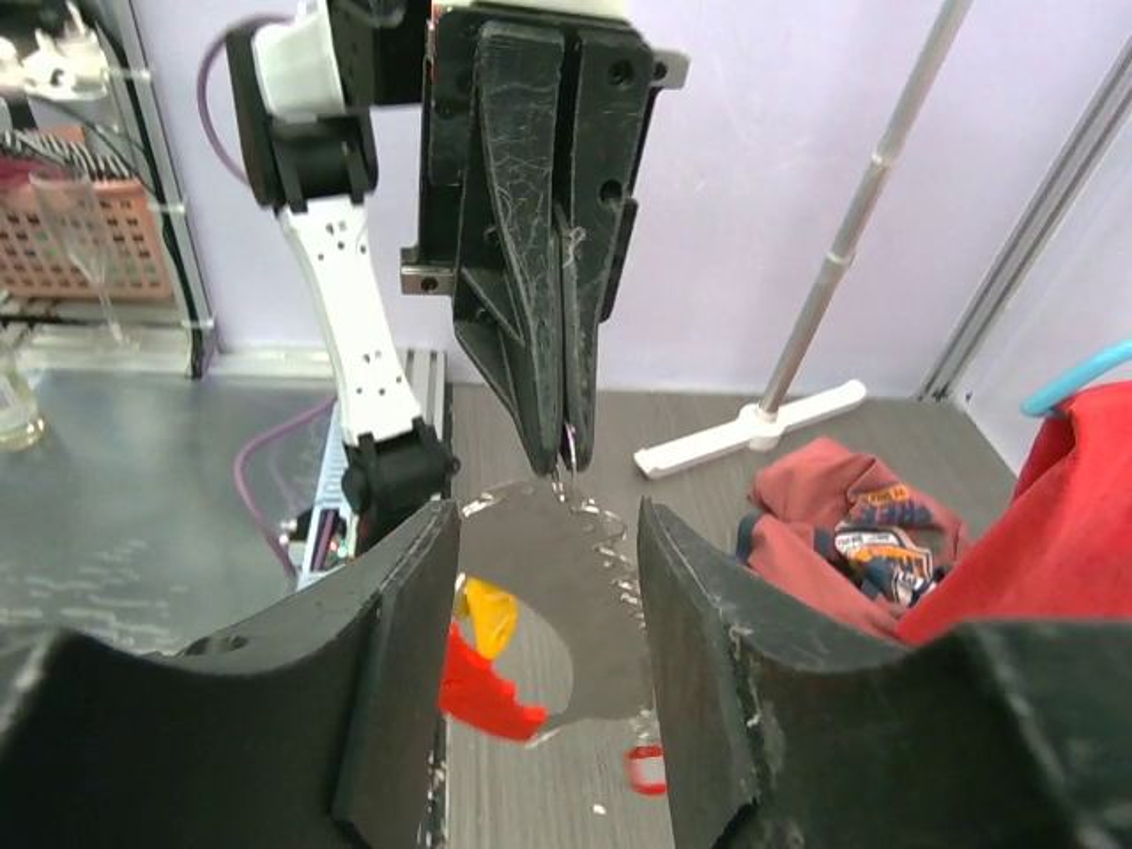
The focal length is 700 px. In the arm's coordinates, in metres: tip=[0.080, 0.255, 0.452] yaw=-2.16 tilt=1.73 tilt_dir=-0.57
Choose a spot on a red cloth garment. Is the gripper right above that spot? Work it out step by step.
Red cloth garment: at (1055, 558)
Spot straight below the gripper: below the image
Offset right in the image: about 0.327 m
Offset up in the image: about 0.161 m
Image right, in the arm's axes = (cos(yaw), sin(yaw)) = (cos(-2.16), sin(-2.16)) = (-0.556, -0.831)
Image up, in the arm's axes = (-sin(yaw), cos(yaw)) = (0.831, -0.556)
Move = offset right * image right + offset up * image up = 0.327 * (-0.556, -0.831) + 0.161 * (0.831, -0.556) = (-0.048, -0.361) m
Goal = tip + move = (0.080, 0.255) + (-0.048, -0.361) = (0.032, -0.106) m
Length of the move = sqrt((-0.048)^2 + (-0.361)^2) = 0.364 m
Lined up (within 0.02 m)? 0.364 >= 0.02, so no
